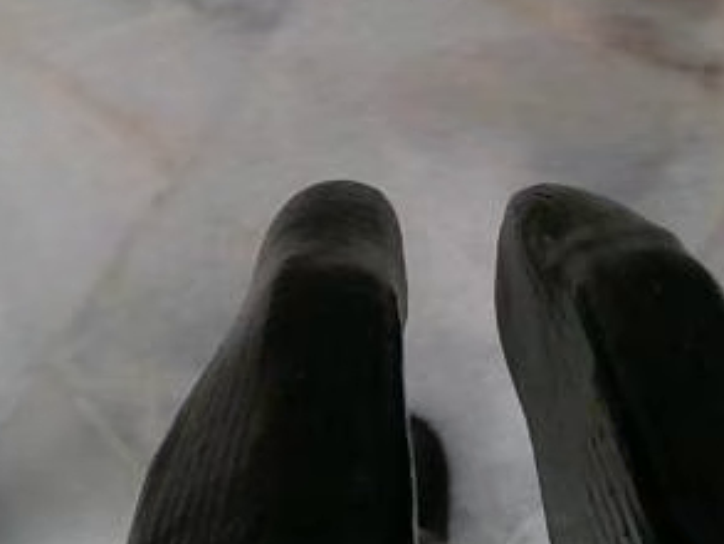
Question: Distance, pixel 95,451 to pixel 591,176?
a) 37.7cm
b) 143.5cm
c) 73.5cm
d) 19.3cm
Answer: a)

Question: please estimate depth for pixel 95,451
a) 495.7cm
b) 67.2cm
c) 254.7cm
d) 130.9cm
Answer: b)

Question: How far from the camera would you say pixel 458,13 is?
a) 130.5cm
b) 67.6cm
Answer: b)

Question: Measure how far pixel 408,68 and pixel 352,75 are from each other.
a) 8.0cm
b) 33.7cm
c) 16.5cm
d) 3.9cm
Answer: d)

